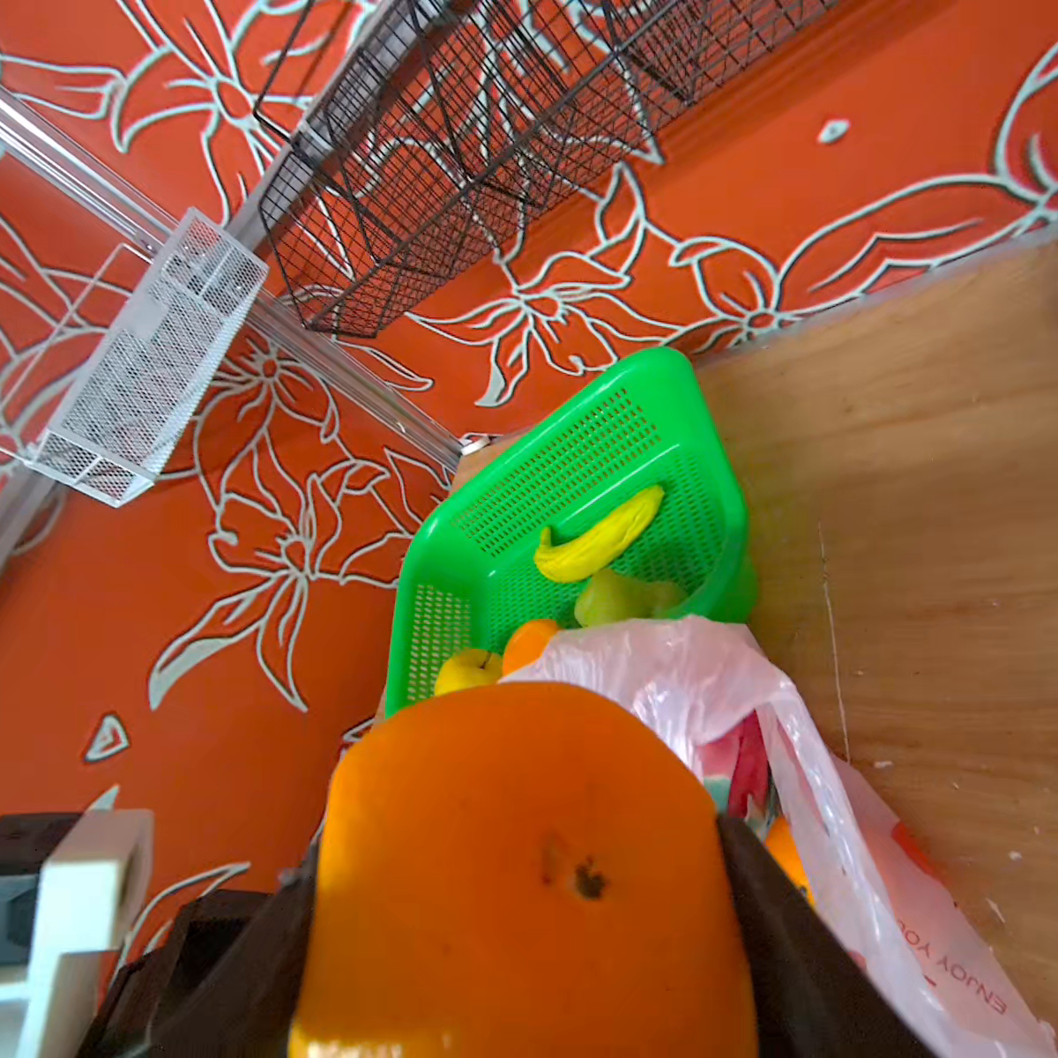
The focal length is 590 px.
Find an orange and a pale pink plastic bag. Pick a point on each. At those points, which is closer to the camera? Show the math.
Orange: pixel (524, 923), depth ≈ 7.4 cm
Pale pink plastic bag: pixel (689, 674), depth ≈ 21.1 cm
Comparison: 7.4 < 21.1
Answer: orange
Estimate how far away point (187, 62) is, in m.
0.510
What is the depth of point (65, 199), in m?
0.634
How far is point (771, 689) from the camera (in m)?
0.202
